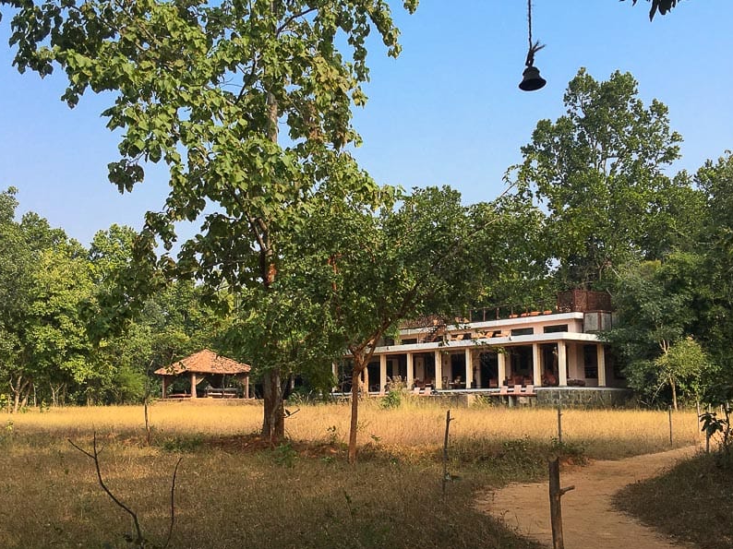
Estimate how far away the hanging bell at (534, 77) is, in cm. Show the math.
Edge pixels: (519, 83), (546, 83)
Physical span ≈ 25.5 cm
Apparent span = 546 - 519 = 27 px
Focal length ≈ 750 px
Depth = focal length * physical span / apparent span = 750 * 25.5 / 27 = 708.3 cm
